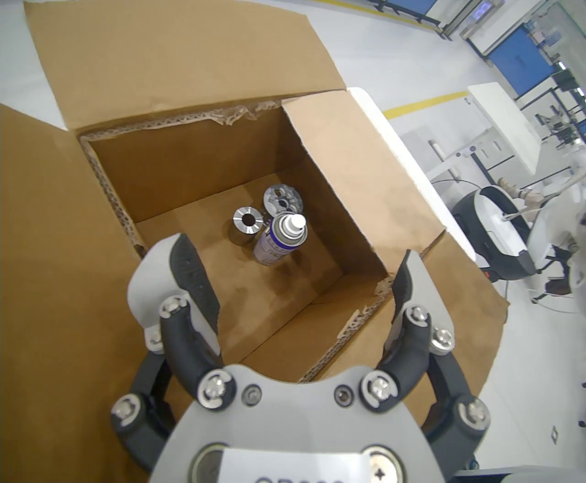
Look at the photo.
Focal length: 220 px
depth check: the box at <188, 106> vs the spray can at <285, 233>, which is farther spray can
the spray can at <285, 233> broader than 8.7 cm No.
